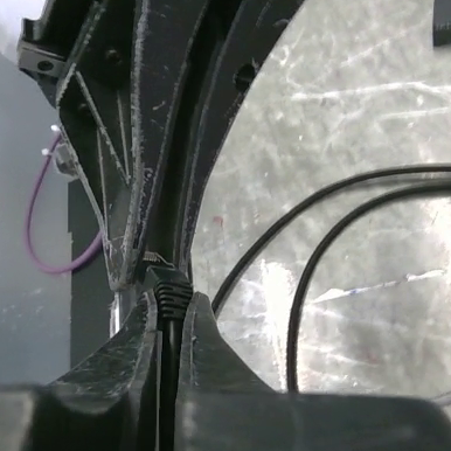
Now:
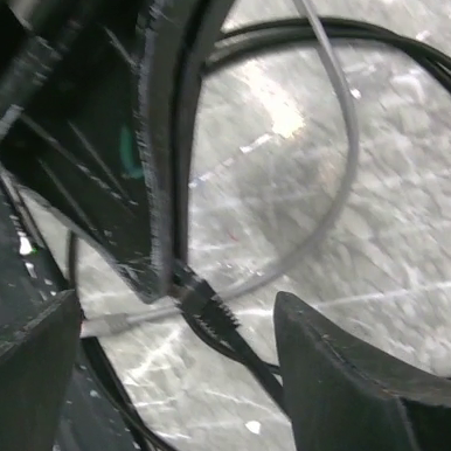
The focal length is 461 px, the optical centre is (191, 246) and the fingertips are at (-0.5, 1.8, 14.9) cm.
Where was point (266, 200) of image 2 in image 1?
[418, 333]
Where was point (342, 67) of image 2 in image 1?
out of view
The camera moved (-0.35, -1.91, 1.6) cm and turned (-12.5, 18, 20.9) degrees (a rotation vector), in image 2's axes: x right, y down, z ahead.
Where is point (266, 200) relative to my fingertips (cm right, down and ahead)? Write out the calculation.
In image 1: (418, 333)
Lens distortion: small
With the camera's turn undone = (418, 333) rotated by (12.5, -18, -20.9) degrees = (257, 176)
Parallax in y = 176 - 200 = -24 px
Pixels from centre = 176 - 246 = -70 px
Depth = (focal length * move down - pixels from centre * move ahead) / parallax = (461 * (-1.91) - (-70) * 1.6) / (-24) = (-880.51 - (-112)) / (-24) = -768.51 / (-24) = 32.0 cm
Right of the camera = (x - centre x) * depth / focal length = (266 - 191) * 32.0 / 461 = 5.2 cm
Down from the camera = (y - centre y) * depth / focal length = (200 - 246) * 32.0 / 461 = -3.2 cm
From the fingertips = (right, down, depth) - fingertips = (5.2, -3.2, 32.0) - (-0.5, 1.8, 14.9) = (5.7, -5.0, 17.1) cm
Between the fingers? no
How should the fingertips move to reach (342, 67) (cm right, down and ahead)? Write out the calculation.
In image 1: out of view, so can't triangulate
Depth by eye ~ 32.0 cm
Right of the camera ~ 10.6 cm
Down from the camera ~ -12.6 cm
From the fingertips = (right, down, depth) - fingertips = (10.6, -12.6, 32.0) - (-0.5, 1.8, 14.9) = (11.1, -14.4, 17.1) cm
Between the fingers? no
